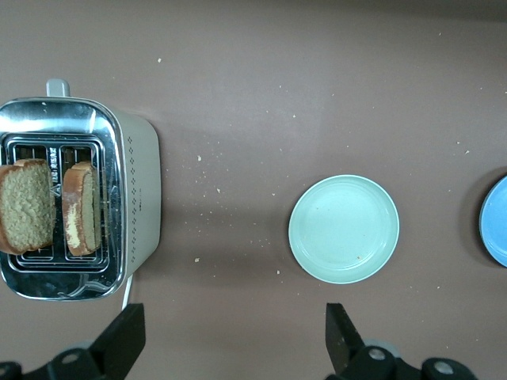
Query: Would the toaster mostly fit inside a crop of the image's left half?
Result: yes
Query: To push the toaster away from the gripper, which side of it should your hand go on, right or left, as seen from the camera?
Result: right
